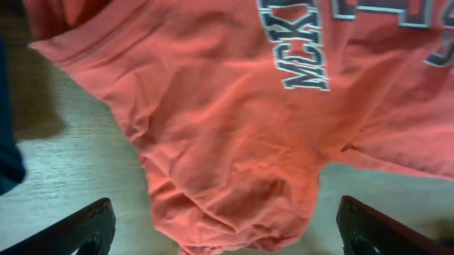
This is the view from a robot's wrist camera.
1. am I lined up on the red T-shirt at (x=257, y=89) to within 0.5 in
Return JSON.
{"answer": false}
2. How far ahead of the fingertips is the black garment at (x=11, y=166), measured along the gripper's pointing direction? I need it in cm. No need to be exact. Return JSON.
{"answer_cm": 7}
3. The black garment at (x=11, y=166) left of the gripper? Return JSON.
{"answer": true}
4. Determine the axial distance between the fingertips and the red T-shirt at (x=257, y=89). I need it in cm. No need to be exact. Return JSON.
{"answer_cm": 13}
